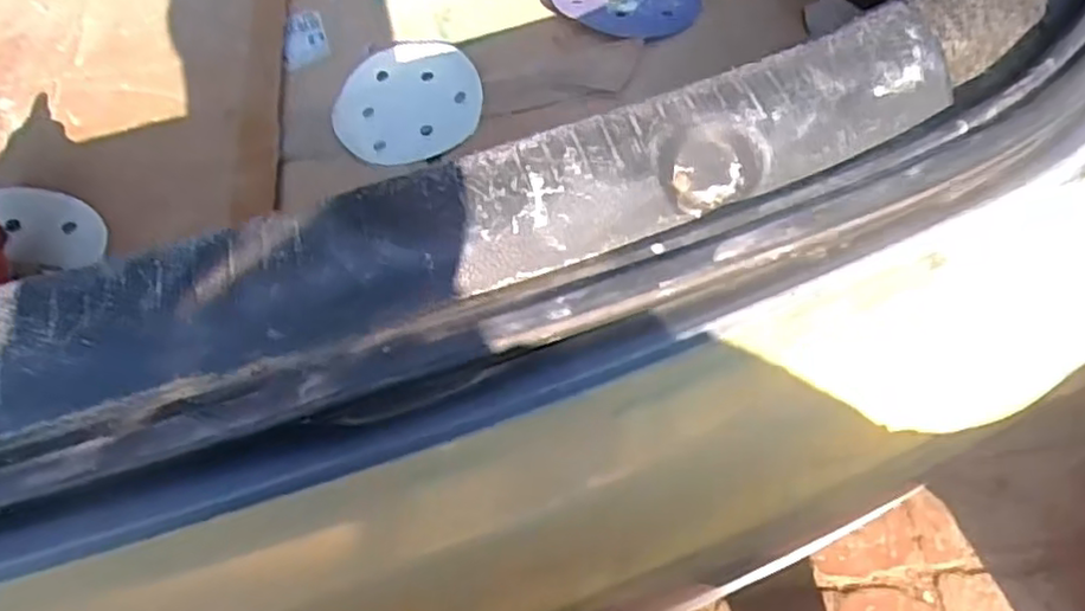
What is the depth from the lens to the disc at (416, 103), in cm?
61.2
